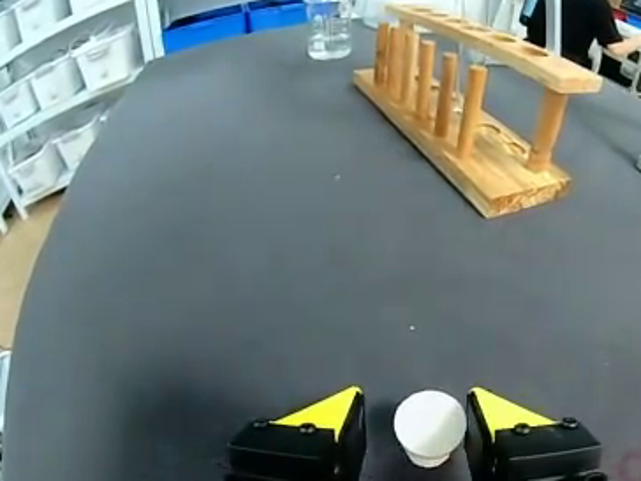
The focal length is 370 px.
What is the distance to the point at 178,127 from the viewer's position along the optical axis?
1.119 ft

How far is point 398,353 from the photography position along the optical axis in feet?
0.465

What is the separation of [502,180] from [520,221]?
0.026 meters

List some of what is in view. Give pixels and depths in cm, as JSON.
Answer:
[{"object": "white stopper", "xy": [428, 425], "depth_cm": 9.4}]

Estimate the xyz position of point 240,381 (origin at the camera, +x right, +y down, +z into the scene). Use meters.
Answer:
(-0.035, 0.056, 0.143)

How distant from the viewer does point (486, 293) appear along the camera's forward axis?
0.156 m

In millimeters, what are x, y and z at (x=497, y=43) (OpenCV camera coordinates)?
(100, -124, 185)

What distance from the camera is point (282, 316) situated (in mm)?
164

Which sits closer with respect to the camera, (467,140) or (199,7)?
(467,140)

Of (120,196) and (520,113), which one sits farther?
(520,113)

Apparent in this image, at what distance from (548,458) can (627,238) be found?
0.174m

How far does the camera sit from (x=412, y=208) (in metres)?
0.206

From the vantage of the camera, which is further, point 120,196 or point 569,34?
point 569,34

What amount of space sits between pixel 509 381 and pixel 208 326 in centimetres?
13.3

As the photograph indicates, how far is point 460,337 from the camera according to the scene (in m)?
0.142

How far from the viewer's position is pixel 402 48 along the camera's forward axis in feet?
0.890

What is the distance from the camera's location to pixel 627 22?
1232 mm

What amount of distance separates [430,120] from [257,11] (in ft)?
5.413
